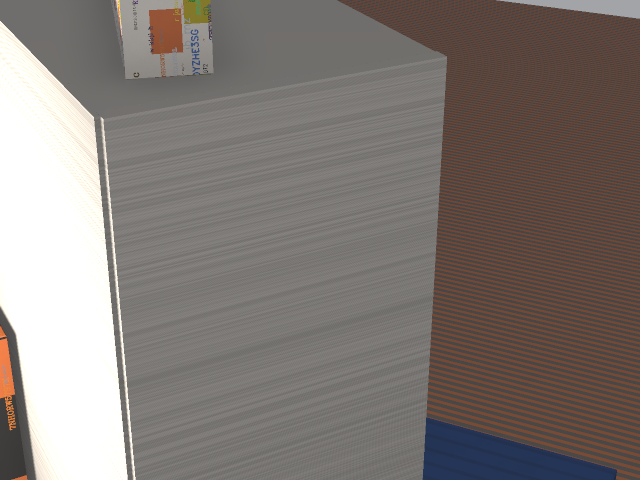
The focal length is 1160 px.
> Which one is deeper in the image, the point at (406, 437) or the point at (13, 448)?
the point at (13, 448)
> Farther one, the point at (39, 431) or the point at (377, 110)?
the point at (39, 431)
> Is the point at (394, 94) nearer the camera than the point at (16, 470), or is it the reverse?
the point at (394, 94)
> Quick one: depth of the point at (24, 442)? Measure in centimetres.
113 centimetres
